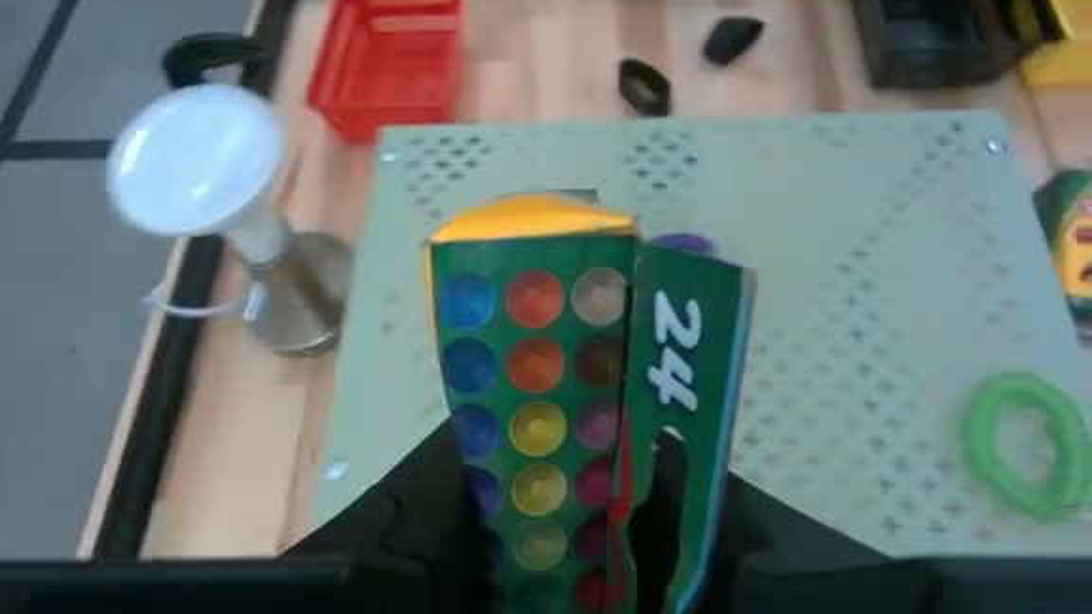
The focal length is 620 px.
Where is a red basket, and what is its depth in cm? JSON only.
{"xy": [385, 76], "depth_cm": 54.5}
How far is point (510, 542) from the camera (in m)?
0.081
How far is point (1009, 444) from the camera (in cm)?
23.6
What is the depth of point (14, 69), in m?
1.950
